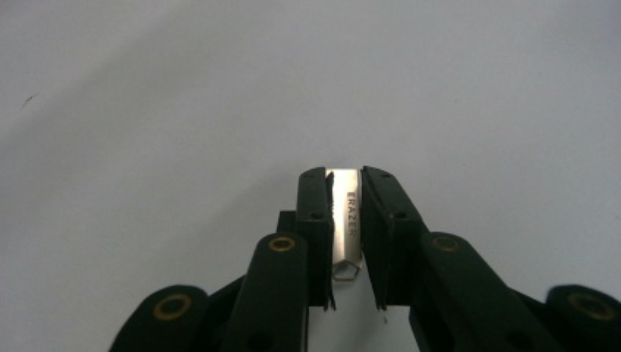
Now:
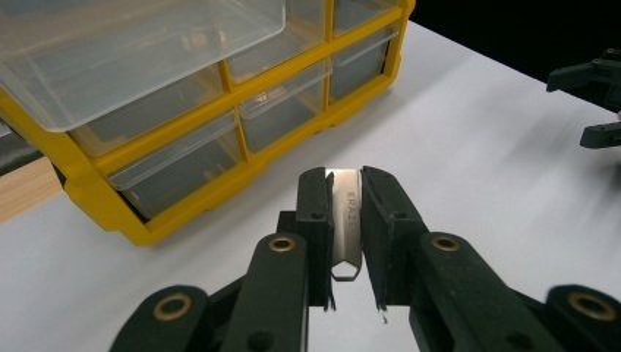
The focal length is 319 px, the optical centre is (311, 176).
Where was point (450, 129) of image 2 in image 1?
out of view
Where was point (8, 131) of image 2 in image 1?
out of view
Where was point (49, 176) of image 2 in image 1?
out of view
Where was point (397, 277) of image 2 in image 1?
on the gripper
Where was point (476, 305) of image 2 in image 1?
on the gripper
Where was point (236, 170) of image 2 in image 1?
out of view
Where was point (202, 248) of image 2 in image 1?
out of view
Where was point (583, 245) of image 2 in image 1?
out of view
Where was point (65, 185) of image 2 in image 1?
out of view
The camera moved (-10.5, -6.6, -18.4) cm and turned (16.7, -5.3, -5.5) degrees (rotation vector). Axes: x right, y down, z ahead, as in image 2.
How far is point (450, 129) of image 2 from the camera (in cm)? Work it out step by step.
Match in image 1: out of view, so can't triangulate
Depth by eye ≈ 42.3 cm
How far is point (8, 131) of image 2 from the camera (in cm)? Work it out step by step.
Match in image 1: out of view, so can't triangulate
Depth by eye ≈ 114.6 cm
